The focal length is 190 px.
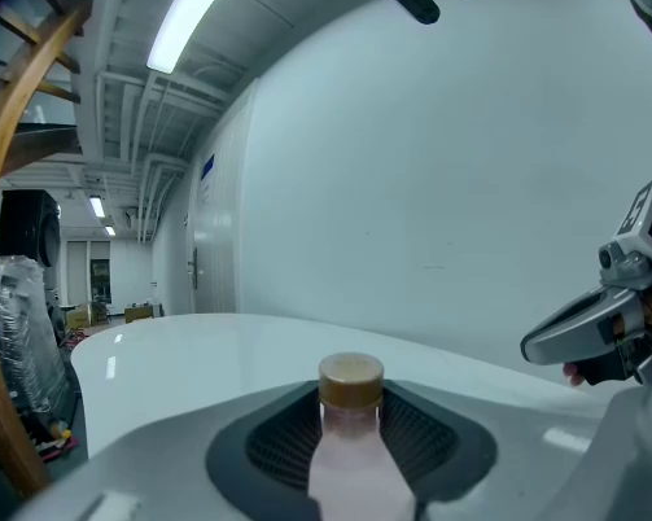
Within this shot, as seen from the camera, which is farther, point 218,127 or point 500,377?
point 218,127

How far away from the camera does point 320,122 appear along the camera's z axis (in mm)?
607

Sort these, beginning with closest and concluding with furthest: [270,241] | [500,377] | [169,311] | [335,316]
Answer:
[500,377] → [335,316] → [270,241] → [169,311]

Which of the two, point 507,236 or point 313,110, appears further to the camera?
point 313,110

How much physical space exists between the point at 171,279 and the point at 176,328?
2.342 metres

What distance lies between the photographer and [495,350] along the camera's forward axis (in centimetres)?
26.9

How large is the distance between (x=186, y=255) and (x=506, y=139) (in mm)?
2139

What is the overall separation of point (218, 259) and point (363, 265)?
0.945 metres

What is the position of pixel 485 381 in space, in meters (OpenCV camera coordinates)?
(0.224, 0.168, 0.191)

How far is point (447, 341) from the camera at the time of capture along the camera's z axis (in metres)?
0.333

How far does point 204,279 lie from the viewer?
1296 millimetres

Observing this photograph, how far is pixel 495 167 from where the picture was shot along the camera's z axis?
0.294 m

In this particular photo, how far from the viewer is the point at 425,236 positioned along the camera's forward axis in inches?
15.12

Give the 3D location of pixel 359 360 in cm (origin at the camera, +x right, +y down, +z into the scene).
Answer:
(1.6, 5.0, 8.8)

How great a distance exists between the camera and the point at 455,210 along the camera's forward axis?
346mm

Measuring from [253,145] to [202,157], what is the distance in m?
0.983

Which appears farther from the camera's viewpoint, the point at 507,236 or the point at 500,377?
the point at 507,236

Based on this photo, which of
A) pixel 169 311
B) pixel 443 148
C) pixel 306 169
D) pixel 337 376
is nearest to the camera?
pixel 337 376

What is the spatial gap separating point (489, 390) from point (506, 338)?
153 millimetres

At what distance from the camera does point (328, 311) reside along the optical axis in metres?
0.541

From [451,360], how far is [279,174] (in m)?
0.786

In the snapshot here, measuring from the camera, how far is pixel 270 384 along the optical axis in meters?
0.244

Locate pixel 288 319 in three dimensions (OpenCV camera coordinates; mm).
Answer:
(-121, 184, 598)
